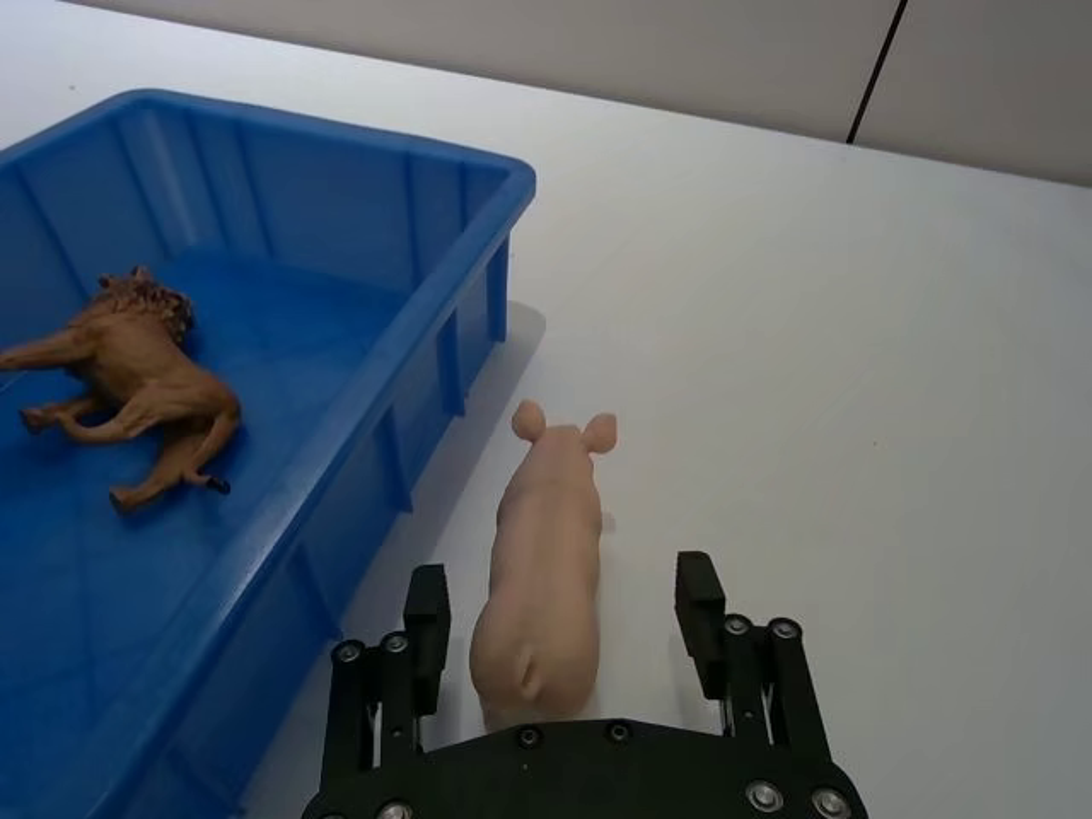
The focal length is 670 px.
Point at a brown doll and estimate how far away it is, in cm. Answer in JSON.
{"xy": [128, 384], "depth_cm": 22.9}
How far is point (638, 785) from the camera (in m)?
0.10
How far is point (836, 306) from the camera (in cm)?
32.8
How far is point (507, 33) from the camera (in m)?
0.48
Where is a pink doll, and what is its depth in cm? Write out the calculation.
Location: (543, 580)
Edge pixels: (490, 563), (599, 572)
Apparent size = √((599 - 490)² + (572 - 563)²) = 109 px
Physical size ≈ 2.7 cm
Depth = focal length × physical size / apparent size = 670 × 2.7 / 109 = 16.6 cm
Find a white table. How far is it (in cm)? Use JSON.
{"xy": [821, 340], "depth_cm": 31.0}
